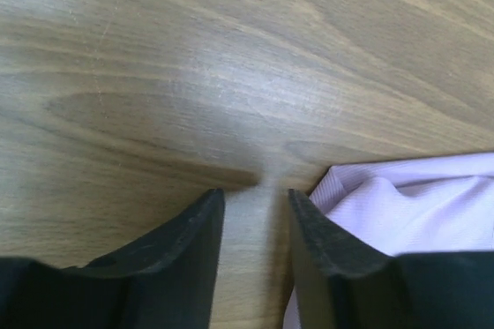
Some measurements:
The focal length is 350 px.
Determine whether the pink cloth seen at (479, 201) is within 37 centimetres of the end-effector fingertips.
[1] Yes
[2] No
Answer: [1]
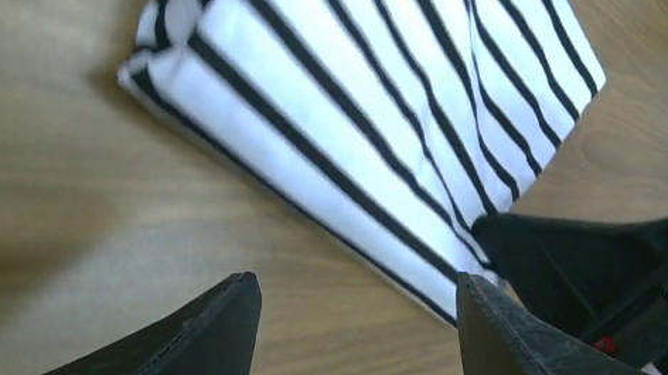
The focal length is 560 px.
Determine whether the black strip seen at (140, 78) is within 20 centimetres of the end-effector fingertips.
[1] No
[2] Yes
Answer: [2]
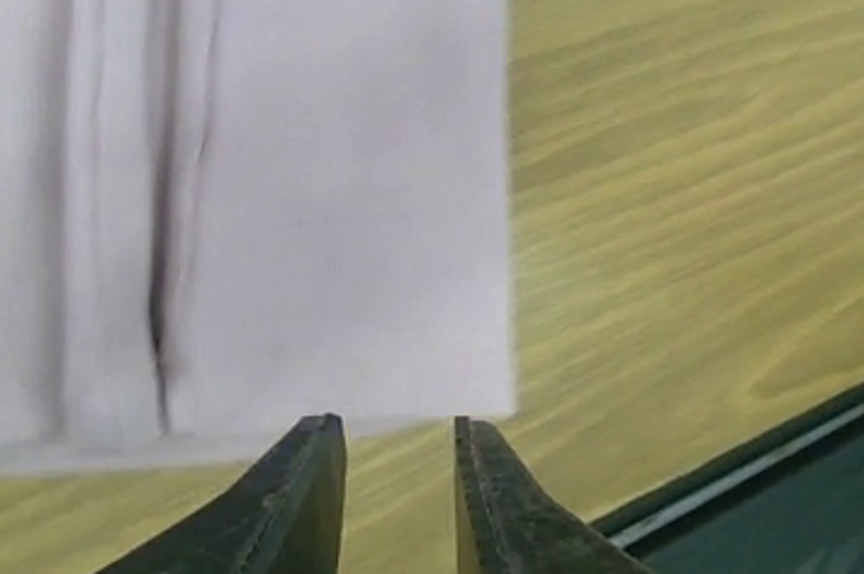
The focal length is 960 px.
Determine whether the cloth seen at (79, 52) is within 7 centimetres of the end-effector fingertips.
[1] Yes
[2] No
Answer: [2]
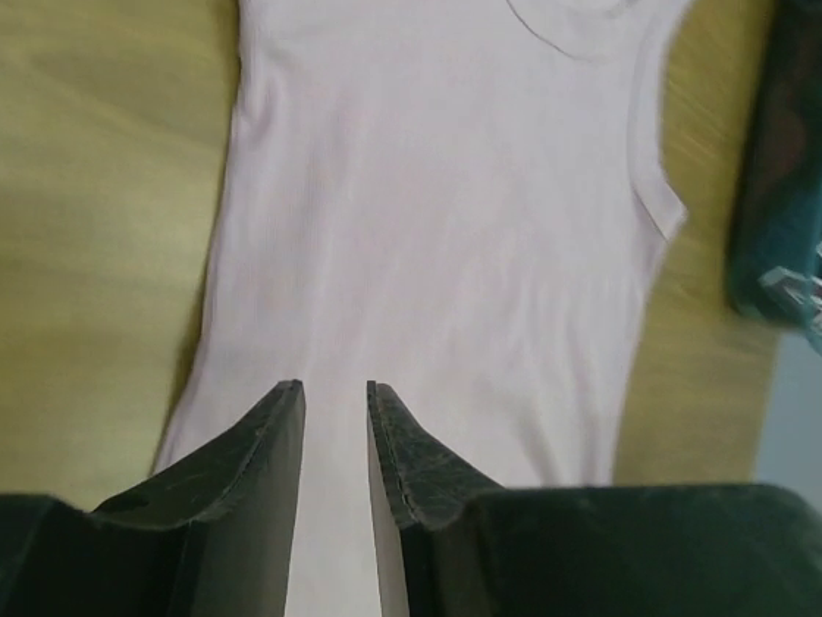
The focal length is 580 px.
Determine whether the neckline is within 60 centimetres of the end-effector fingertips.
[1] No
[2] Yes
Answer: [2]
